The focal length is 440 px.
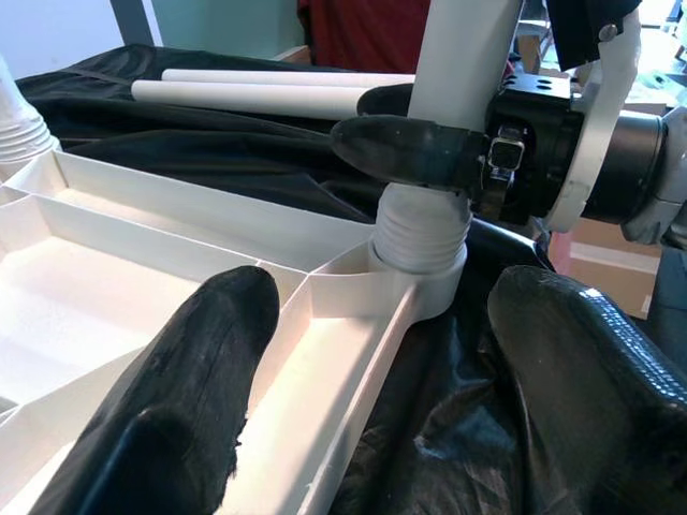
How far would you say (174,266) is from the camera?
0.846 feet

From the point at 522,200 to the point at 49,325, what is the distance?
247 millimetres

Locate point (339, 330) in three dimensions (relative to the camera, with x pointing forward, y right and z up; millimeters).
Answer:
(231, -4, -39)

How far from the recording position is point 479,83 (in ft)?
0.552

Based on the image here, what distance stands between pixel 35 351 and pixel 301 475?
15.3 cm

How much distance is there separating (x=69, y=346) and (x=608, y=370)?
24.3 cm

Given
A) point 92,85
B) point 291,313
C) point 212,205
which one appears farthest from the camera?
point 92,85

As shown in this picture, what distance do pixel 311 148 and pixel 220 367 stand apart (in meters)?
0.319

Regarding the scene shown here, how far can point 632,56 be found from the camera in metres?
0.137

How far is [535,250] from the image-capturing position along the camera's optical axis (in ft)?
0.842

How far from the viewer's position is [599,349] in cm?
6.6

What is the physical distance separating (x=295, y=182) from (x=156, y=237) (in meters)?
0.110

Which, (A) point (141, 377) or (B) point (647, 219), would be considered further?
(B) point (647, 219)

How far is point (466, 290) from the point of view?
256mm

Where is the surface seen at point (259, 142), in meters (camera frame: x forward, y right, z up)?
(0.376, -0.077, 0.100)

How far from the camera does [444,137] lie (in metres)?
0.163

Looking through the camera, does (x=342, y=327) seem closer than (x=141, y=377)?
No

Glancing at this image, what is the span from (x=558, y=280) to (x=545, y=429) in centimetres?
2.7

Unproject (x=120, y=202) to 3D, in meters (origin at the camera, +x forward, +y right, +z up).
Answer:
(0.313, -0.165, 0.040)

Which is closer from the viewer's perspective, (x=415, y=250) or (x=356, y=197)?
(x=415, y=250)

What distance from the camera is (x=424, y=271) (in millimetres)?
227

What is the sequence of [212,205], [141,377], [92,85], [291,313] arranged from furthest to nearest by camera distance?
1. [92,85]
2. [212,205]
3. [291,313]
4. [141,377]

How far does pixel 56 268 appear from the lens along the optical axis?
26.8 cm
